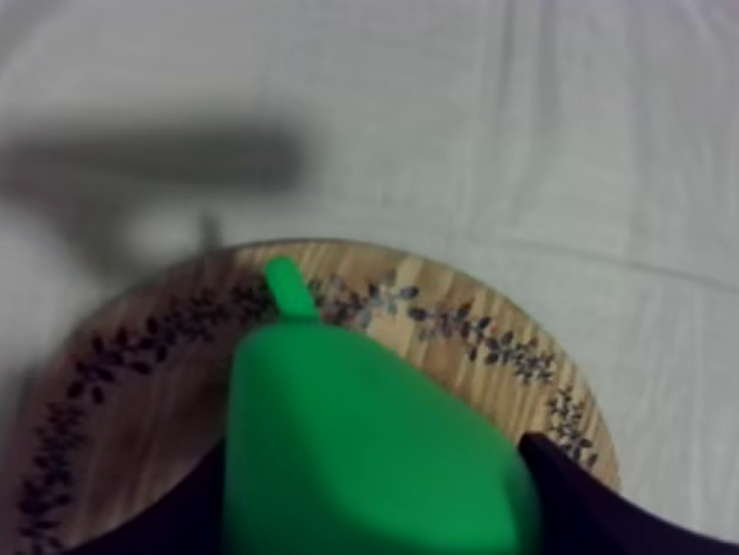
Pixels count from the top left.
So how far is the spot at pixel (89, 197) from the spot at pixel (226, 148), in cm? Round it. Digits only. 7
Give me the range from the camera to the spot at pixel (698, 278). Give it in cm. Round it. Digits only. 31
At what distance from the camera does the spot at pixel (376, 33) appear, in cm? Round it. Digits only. 28
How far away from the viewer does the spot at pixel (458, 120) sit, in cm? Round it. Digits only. 28
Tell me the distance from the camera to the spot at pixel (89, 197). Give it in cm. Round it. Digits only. 24
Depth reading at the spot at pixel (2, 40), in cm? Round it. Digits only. 24
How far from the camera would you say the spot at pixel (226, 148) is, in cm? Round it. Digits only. 26
